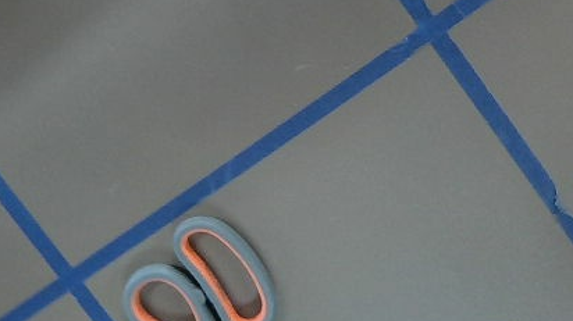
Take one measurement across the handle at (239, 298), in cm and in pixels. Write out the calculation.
Real size ≈ 3.3 cm
Edge pixels: (218, 312), (270, 280)
Size in pixels = √((270 − 218)² + (312 − 280)²) = 61 px
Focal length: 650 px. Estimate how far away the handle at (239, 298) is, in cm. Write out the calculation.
Depth = focal length × real size ÷ size in pixels = 650 × 3.3 ÷ 61 = 35.2 cm
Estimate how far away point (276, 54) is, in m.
0.334
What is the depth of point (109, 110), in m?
0.347
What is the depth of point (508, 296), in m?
0.341
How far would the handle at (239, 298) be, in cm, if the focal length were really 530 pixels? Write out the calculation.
Depth = focal length × real size ÷ size in pixels = 530 × 3.3 ÷ 61 = 28.7 cm
